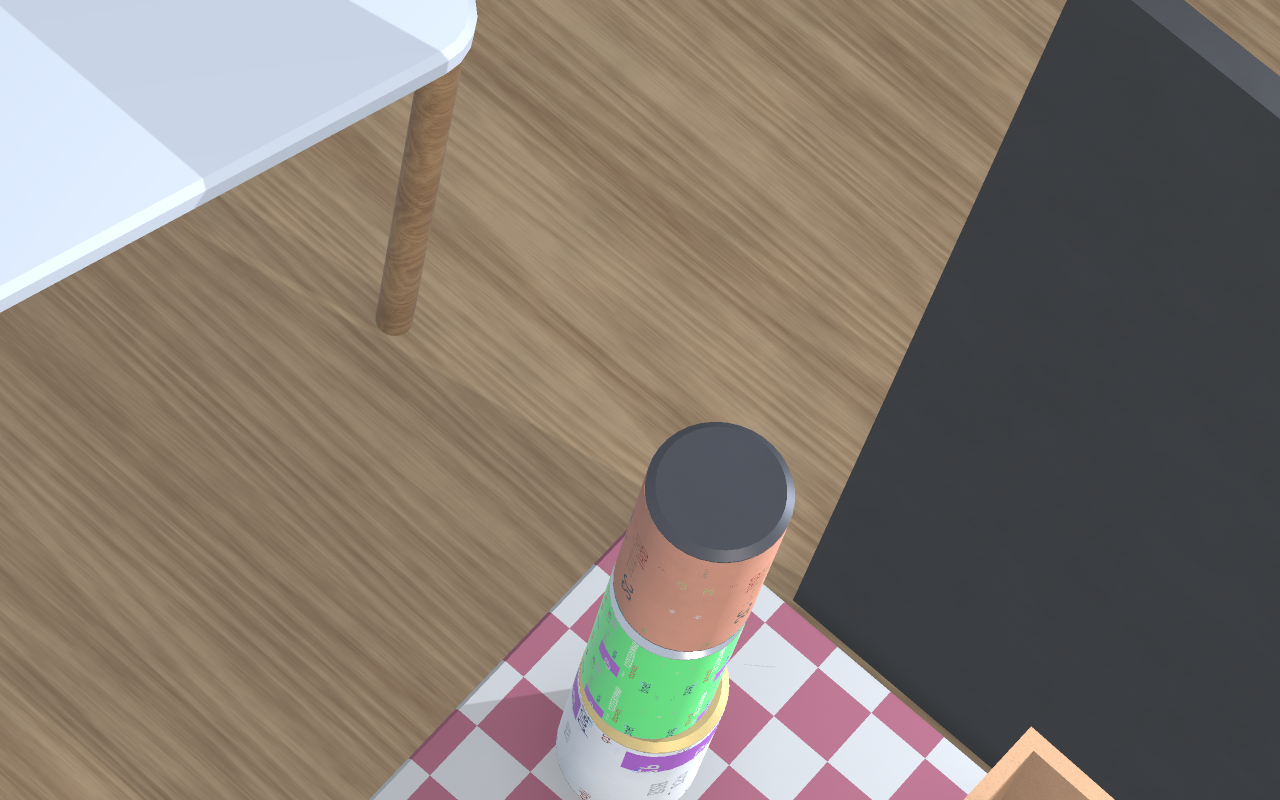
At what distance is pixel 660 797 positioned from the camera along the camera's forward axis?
2122 mm

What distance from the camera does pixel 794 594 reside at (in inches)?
121.91

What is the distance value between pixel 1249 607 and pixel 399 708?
691mm

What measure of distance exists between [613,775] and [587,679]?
7.6cm

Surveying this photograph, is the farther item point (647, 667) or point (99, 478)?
point (99, 478)

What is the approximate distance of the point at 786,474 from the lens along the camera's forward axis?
184.7 centimetres

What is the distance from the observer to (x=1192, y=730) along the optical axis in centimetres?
279.0

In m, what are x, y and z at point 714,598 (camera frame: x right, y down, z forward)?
(0.033, 0.088, 1.871)

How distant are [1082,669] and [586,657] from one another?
2.855 feet

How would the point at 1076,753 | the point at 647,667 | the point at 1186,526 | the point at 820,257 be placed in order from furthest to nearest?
1. the point at 820,257
2. the point at 1076,753
3. the point at 1186,526
4. the point at 647,667

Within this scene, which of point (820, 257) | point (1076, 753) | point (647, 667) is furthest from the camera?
point (820, 257)

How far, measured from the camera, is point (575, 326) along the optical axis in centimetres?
315.9

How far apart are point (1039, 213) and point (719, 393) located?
735mm

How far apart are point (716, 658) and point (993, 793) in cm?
18.0

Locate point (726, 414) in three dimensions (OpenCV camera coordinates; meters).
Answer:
(0.064, 0.011, 3.146)

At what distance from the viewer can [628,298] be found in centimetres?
317.4

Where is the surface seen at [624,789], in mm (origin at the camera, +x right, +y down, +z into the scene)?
(-8, 193, 2104)

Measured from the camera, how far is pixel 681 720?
202.6 cm

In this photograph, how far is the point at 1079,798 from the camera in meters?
2.06

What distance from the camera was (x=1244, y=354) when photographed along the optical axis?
239.9 centimetres

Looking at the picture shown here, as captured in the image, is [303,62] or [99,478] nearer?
[303,62]

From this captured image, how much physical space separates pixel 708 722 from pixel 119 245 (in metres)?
0.74

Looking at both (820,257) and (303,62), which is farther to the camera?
(820,257)
